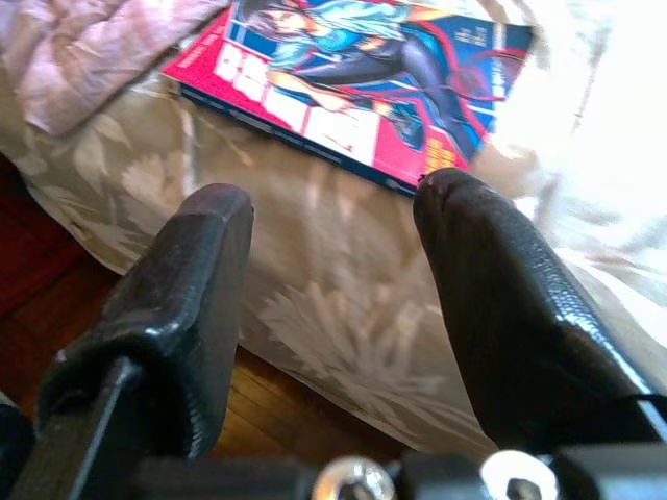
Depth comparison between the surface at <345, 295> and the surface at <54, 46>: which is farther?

the surface at <54, 46>

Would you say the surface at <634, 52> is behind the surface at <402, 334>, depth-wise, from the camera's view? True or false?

true

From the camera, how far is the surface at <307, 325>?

about 28.1 centimeters

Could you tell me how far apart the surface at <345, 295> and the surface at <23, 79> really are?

about 27.3 centimeters

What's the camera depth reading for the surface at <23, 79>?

about 29.3 centimeters

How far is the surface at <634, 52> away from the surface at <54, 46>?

about 41.7 centimeters

